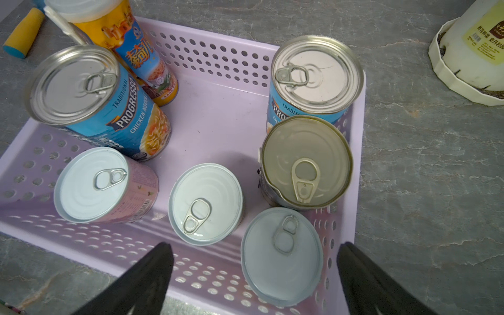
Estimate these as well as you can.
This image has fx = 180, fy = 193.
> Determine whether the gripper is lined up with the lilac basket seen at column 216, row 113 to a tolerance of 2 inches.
No
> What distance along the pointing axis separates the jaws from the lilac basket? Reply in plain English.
Projected onto the approach axis, the distance from the fingertips to the lilac basket comes to 8.3 inches.
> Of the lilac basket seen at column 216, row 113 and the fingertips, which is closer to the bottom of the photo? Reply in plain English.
The fingertips are nearer the bottom of the photo than the lilac basket seen at column 216, row 113.
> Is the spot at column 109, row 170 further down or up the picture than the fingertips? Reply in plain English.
The spot at column 109, row 170 is further up in the picture.
